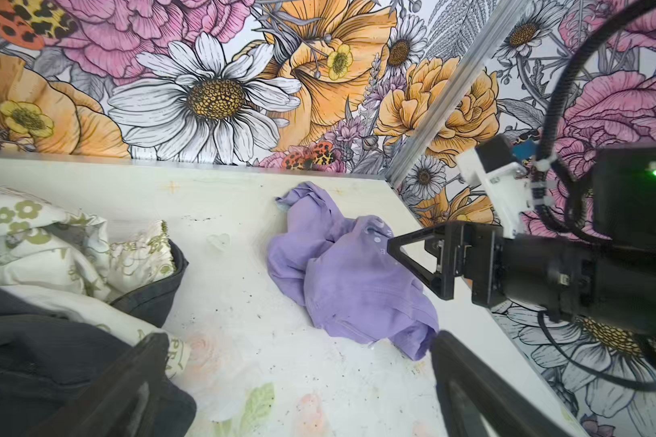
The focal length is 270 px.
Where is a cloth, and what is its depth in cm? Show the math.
Position in the image: (332, 266)
Opposite edges: (276, 236), (437, 319)
Apparent size = √((437 - 276)² + (319 - 236)²) = 181 px
True size ≈ 26.8 cm
Distance from the camera = focal length × true size / apparent size = 270 × 26.8 / 181 = 40.0 cm
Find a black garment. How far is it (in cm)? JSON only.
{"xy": [9, 360], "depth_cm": 19.4}
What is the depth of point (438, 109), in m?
0.729
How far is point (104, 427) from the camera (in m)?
0.064
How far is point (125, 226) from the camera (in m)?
0.402
